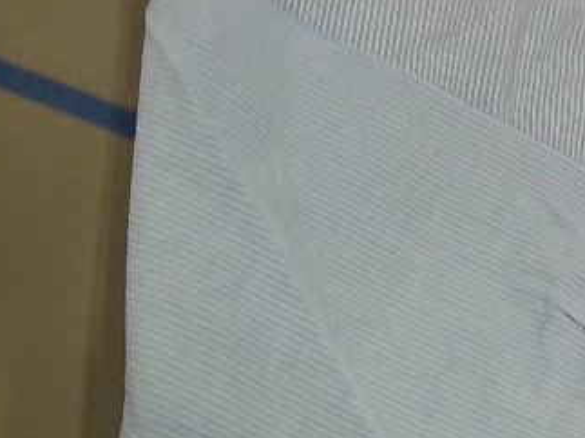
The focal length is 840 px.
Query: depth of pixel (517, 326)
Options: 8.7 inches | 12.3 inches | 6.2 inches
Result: 12.3 inches
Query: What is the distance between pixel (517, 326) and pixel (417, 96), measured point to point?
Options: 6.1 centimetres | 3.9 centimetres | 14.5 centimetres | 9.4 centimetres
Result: 9.4 centimetres
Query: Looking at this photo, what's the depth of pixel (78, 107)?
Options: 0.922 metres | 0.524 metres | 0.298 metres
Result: 0.298 metres
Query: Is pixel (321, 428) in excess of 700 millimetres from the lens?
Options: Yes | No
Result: No
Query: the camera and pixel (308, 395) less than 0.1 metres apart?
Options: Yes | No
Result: No
